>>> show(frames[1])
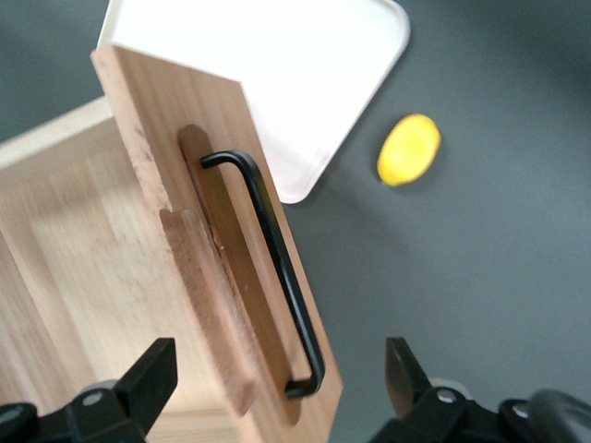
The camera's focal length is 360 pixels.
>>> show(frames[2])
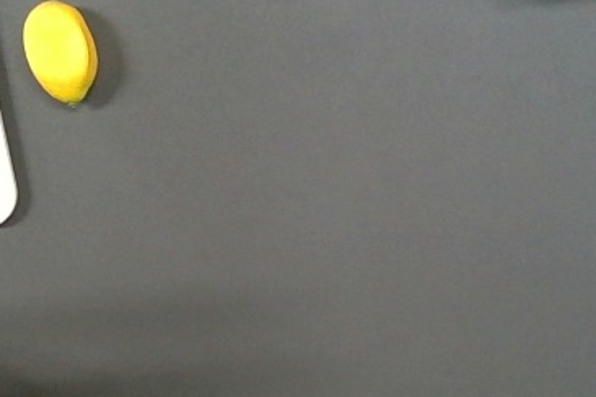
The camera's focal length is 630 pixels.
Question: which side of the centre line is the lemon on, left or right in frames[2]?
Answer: Left

